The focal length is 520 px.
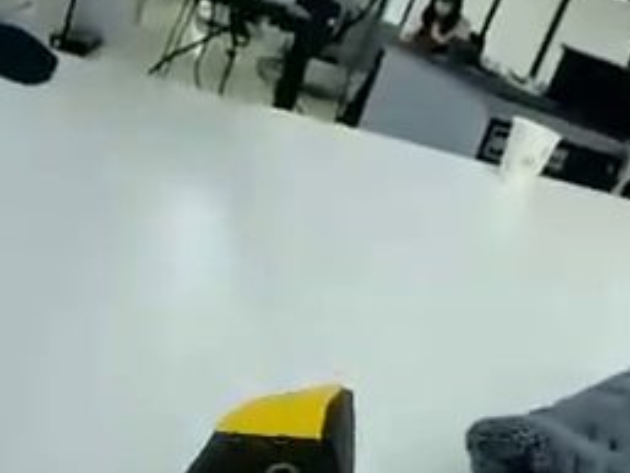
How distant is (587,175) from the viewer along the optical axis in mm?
2366

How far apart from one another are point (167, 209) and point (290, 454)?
0.256 m

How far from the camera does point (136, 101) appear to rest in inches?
19.00

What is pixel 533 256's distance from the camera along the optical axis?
17.37 inches

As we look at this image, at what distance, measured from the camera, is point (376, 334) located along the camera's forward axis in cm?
27.3

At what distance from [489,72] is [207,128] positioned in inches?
108.94

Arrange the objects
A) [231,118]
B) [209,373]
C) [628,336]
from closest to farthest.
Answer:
[209,373]
[628,336]
[231,118]

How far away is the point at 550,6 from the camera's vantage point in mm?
4104

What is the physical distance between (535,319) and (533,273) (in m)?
0.087

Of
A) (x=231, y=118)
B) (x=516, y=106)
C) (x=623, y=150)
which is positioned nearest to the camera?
(x=231, y=118)

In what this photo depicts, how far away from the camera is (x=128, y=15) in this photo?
11.806 feet

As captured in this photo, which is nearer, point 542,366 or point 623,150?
point 542,366

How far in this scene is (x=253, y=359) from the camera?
0.230m

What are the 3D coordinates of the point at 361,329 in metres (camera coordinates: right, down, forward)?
(0.023, 0.049, 0.274)

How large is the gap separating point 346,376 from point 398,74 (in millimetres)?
2608

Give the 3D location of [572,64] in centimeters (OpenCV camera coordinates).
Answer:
(188.2, -129.5, 338.5)

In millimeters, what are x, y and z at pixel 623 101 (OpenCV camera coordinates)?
(1959, -868, 2830)

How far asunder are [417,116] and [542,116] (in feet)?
2.072

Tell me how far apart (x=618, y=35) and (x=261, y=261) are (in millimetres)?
4209

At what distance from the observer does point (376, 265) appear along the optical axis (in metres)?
0.344

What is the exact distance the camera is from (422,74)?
8.037ft

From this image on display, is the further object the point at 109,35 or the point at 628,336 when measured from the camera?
the point at 109,35

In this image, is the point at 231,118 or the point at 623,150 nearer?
the point at 231,118
